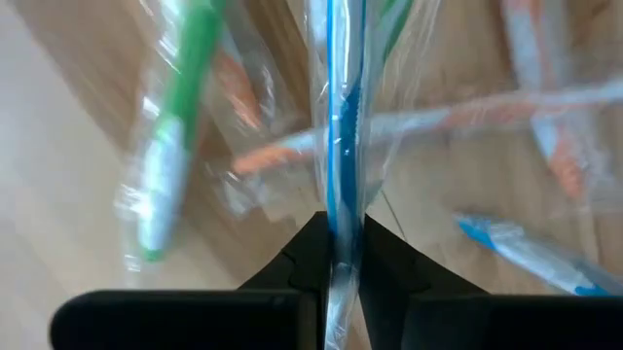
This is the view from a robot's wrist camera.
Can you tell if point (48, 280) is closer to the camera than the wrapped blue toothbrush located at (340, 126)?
no
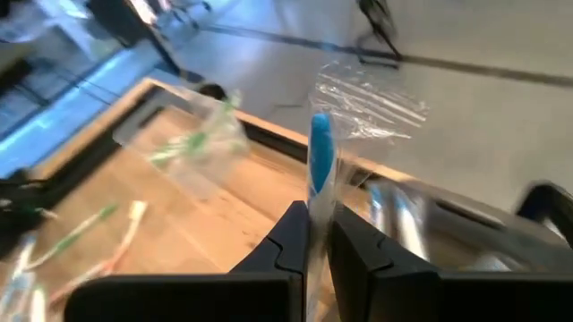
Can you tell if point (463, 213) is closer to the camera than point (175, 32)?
yes
